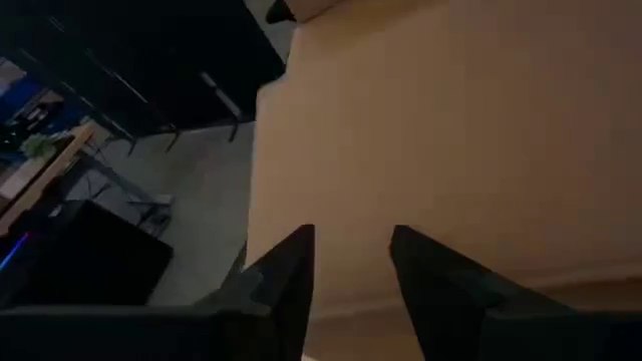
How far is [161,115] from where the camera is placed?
2.62 meters

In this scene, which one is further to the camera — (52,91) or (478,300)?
(52,91)

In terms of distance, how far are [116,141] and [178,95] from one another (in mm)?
1535

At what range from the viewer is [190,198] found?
214.0 centimetres

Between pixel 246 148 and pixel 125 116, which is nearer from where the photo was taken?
pixel 246 148

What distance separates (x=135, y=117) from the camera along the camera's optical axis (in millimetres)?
2791

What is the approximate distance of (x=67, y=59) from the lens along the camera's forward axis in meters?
2.43

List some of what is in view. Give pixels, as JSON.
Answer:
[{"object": "box wall", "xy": [452, 130]}]

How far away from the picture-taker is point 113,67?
2334mm

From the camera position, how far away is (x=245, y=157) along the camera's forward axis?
83.85 inches

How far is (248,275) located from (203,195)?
216.7 centimetres

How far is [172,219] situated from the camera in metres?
2.09

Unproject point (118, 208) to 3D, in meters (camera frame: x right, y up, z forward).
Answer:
(-1.496, -0.178, 2.354)

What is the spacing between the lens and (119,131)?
3.06 metres

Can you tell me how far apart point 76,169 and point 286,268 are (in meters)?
2.37

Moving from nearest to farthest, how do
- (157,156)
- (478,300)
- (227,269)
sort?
(478,300) → (227,269) → (157,156)

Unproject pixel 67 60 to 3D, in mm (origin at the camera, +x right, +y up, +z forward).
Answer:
(-1943, 935, 2439)

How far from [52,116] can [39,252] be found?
5.346 feet
